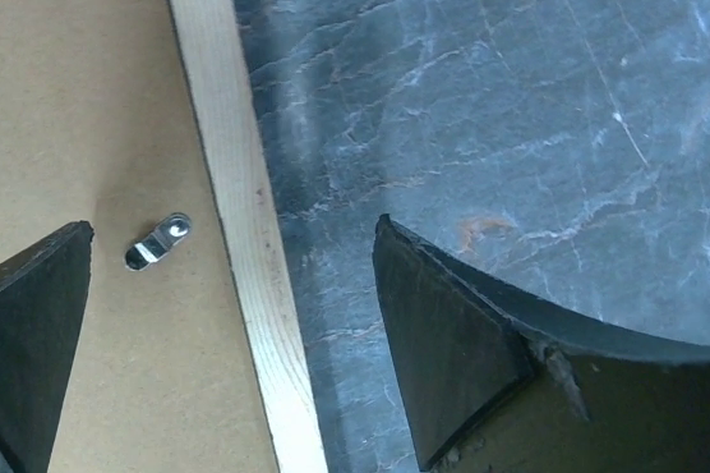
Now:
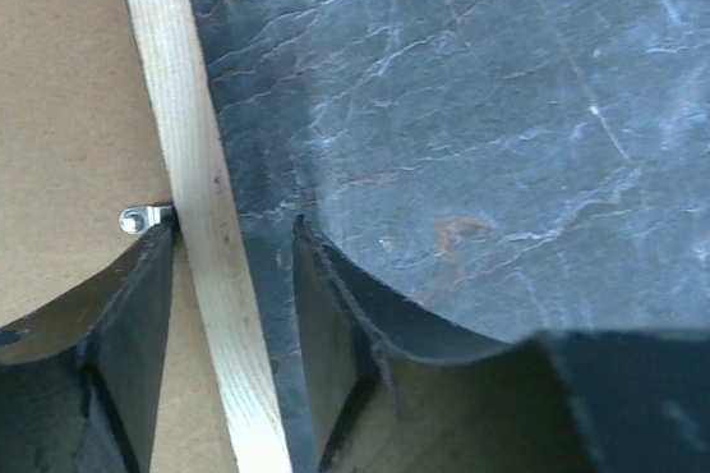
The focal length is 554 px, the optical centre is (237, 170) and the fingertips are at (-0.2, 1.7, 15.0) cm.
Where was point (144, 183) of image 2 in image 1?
[188, 191]
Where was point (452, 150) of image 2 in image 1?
[479, 155]
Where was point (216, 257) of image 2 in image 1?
[258, 262]
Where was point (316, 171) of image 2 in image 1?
[348, 175]
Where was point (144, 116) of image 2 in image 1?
[189, 130]
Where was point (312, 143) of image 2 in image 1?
[345, 149]
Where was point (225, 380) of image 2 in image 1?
[263, 368]
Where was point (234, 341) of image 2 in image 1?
[273, 335]
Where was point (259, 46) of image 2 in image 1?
[297, 57]
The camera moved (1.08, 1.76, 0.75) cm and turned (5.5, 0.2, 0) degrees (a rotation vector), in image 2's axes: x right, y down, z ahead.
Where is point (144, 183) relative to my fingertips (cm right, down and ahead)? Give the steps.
Match in image 1: (188, 191)
Lens distortion: small
Corrected for the turn = (188, 191) rotated by (-5.5, -0.2, 0) degrees = (186, 245)
Disparity in y = 245 - 183 = 62 px
Pixels from centre = 245 - 170 = 75 px
Depth = (focal length * move down - pixels from centre * move ahead) / disparity = (554 * 1.76 - 75 * 0.75) / 62 = (975.04 - 56.25) / 62 = 918.79 / 62 = 14.8 cm
Right of the camera = (x - centre x) * depth / focal length = (144 - 237) * 14.8 / 554 = -2.5 cm
Down from the camera = (y - centre y) * depth / focal length = (183 - 170) * 14.8 / 554 = 0.3 cm
Offset = (right, down, depth) - fingertips = (-2.5, 0.3, 14.8) - (-0.2, 1.7, 15.0) = (-2.3, -1.4, -0.2) cm
If I closed now, would that point be between the fingertips? maybe
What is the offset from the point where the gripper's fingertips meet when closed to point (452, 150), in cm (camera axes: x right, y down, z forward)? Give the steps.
Match in image 1: (479, 155)
Lens distortion: small
Corrected for the turn = (479, 155) rotated by (-5.5, -0.2, 0) degrees = (477, 208)
Disparity in y = 208 - 150 = 58 px
Pixels from centre = 208 - 170 = 38 px
Depth = (focal length * move down - pixels from centre * move ahead) / disparity = (554 * 1.76 - 38 * 0.75) / 58 = (975.04 - 28.5) / 58 = 946.54 / 58 = 16.3 cm
Right of the camera = (x - centre x) * depth / focal length = (452 - 237) * 16.3 / 554 = 6.3 cm
Down from the camera = (y - centre y) * depth / focal length = (150 - 170) * 16.3 / 554 = -0.6 cm
Offset = (right, down, depth) - fingertips = (6.3, -0.6, 16.3) - (-0.2, 1.7, 15.0) = (6.5, -2.3, 1.3) cm
If I closed now, would that point be between the fingertips? no
